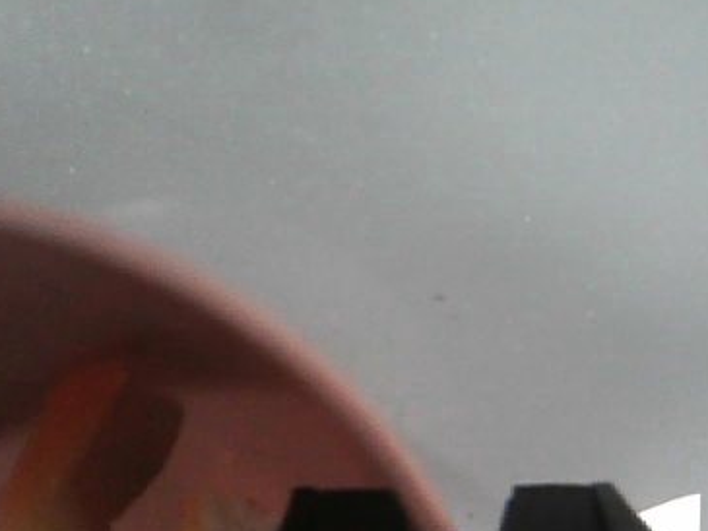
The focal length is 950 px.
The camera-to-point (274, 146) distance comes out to 6.4 in.
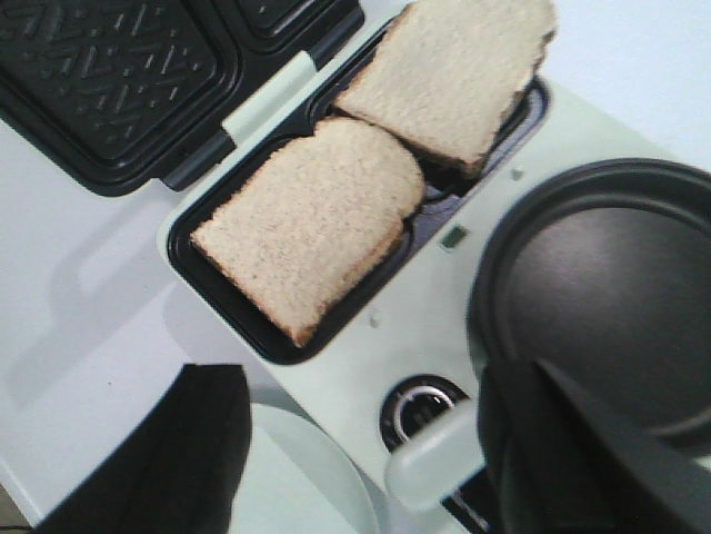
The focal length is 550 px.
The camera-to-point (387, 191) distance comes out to 12.2 in.
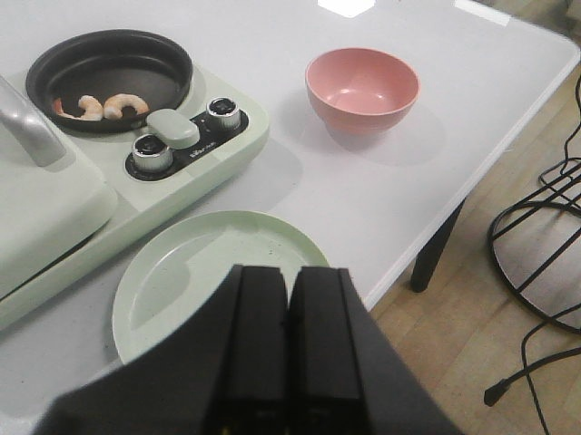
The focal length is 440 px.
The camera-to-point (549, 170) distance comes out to 65.7 in.
